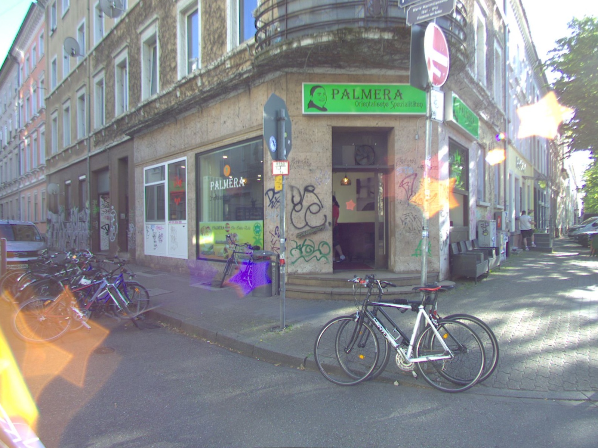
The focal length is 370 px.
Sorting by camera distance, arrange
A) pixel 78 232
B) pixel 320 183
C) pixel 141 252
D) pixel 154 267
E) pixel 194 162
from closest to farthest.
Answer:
pixel 320 183
pixel 194 162
pixel 154 267
pixel 141 252
pixel 78 232

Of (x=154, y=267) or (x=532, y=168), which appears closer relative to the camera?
(x=154, y=267)

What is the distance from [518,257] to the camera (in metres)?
14.0

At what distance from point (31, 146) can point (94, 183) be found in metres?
13.5

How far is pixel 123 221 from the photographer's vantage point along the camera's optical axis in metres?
14.2

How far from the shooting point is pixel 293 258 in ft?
24.2

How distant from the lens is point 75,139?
1804 centimetres

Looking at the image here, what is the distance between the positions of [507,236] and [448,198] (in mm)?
5401

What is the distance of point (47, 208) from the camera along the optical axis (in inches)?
865

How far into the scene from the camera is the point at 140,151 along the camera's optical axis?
12.3 m

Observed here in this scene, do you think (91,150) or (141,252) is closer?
(141,252)

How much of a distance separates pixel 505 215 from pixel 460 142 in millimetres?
5032

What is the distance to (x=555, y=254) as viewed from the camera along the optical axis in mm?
16021

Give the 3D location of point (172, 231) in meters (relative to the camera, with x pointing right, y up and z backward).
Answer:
(-3.67, -0.20, -10.81)

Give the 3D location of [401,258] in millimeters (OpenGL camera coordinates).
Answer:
(2045, -677, -7491)

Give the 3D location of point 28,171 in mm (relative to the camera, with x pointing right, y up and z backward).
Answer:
(-19356, 3685, -26510)

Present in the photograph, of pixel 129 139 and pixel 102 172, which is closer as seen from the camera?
pixel 129 139

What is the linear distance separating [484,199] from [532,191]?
12.6 m

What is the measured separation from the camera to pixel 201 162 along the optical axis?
10.0m

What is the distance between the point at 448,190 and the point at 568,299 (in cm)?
288

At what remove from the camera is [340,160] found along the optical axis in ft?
25.9

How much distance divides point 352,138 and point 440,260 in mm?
3055

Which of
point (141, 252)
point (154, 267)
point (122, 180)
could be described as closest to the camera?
point (154, 267)
